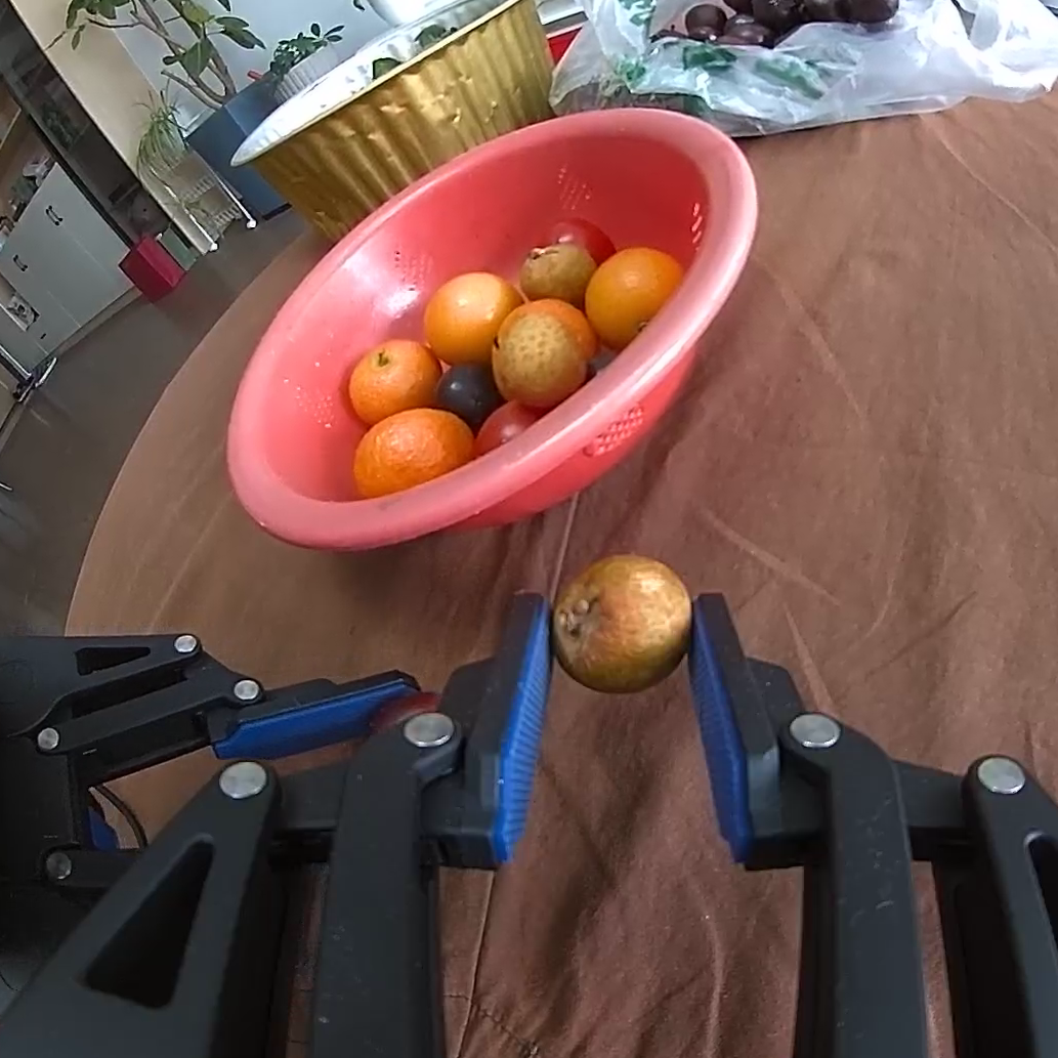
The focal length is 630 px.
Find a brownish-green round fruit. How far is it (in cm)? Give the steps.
Location: (624, 615)
Edge pixels: (552, 623), (689, 623)
Span in pixels = 689 − 552 = 137 px
Real span ≈ 2.5 cm
Distance = focal length × real span ÷ span in pixels = 630 × 2.5 ÷ 137 = 11.5 cm
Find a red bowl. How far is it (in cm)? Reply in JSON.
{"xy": [664, 180], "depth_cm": 20.3}
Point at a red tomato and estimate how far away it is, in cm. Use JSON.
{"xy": [573, 231], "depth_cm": 22.8}
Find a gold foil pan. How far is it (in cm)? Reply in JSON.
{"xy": [350, 138], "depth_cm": 29.3}
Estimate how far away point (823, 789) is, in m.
0.070
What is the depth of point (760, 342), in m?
0.204
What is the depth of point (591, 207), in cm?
24.4
